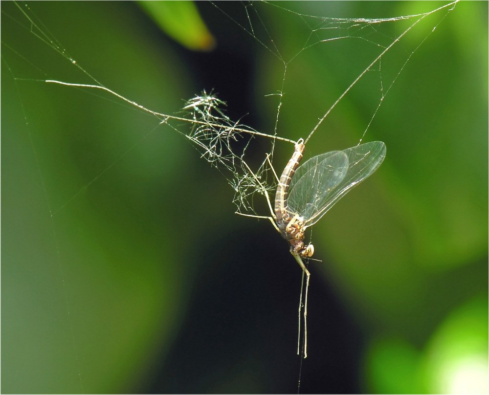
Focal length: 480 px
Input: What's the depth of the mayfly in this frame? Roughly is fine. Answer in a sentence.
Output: In camera coordinates, the mayfly has a depth of 4 cm.
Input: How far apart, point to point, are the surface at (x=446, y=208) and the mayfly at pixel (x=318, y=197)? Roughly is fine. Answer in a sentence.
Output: Taking depth into account, the surface at (x=446, y=208) and the mayfly at pixel (x=318, y=197) are 1 cm apart.
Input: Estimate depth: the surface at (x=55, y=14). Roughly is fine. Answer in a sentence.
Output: In camera coordinates, the surface at (x=55, y=14) has a depth of 4 cm.
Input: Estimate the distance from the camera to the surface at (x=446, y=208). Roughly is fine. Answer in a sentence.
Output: In this image, the depth of the surface at (x=446, y=208) is roughly 4 cm.
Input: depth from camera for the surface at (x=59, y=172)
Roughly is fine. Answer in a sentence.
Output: From the viewpoint of this photo, the surface at (x=59, y=172) is 4 cm away.
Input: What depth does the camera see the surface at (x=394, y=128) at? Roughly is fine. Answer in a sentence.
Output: Measured from the camera, the surface at (x=394, y=128) is 4 cm away.
